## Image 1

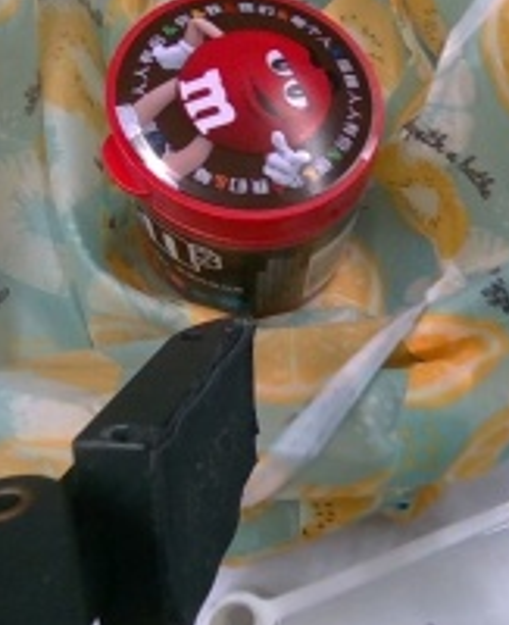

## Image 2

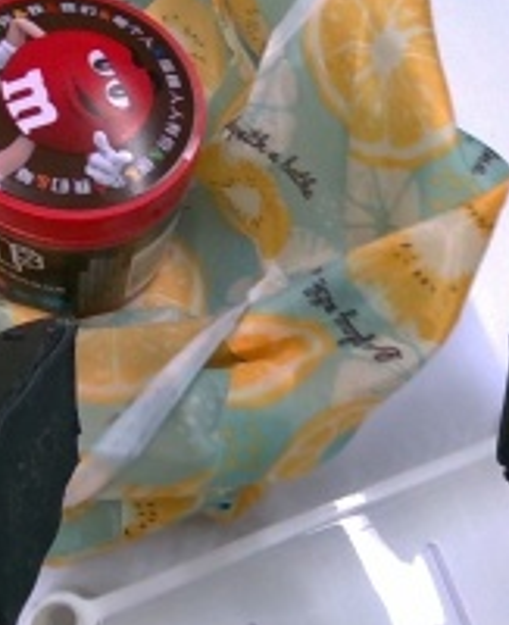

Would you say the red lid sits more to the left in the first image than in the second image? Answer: no
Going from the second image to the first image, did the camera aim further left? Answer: yes
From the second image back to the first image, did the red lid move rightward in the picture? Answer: yes
